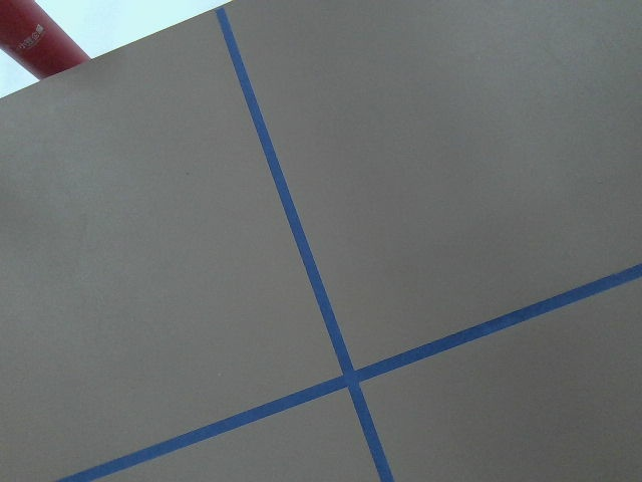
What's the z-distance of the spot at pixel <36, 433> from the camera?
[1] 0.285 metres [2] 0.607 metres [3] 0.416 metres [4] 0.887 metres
3
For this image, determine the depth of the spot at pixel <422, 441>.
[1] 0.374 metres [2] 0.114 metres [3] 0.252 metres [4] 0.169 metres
1
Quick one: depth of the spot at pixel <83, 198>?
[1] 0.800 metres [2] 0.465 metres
2
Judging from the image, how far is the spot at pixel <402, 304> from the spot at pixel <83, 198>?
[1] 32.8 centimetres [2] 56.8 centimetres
1
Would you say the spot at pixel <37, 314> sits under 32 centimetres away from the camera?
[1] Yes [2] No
2
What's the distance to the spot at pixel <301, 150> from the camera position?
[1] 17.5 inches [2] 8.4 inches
1
